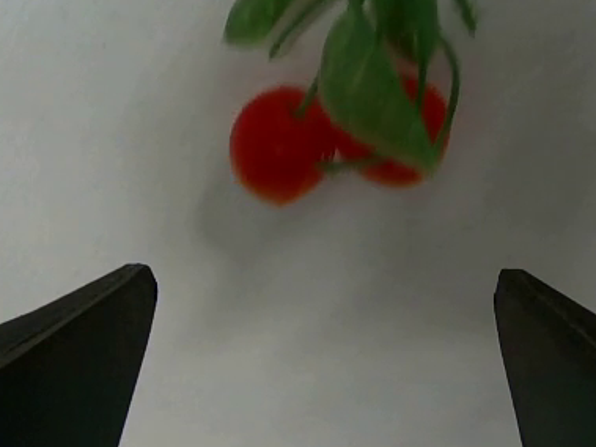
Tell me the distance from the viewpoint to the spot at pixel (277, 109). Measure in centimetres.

Approx. 13.7 centimeters

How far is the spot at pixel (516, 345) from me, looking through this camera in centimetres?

Approx. 12.9 centimeters

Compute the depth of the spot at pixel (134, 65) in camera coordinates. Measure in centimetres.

Approx. 14.3 centimeters

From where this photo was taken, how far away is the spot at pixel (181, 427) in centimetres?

Approx. 24.6 centimeters

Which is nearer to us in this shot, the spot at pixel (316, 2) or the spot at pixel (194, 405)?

The spot at pixel (316, 2)

